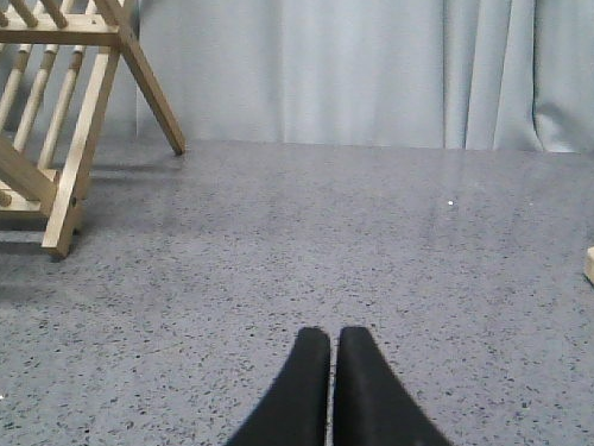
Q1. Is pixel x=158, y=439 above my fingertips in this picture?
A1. no

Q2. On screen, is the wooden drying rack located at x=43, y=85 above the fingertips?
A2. yes

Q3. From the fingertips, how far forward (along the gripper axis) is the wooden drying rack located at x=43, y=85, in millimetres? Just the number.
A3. 372

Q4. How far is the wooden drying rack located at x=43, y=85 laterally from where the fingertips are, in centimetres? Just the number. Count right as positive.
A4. -22.3

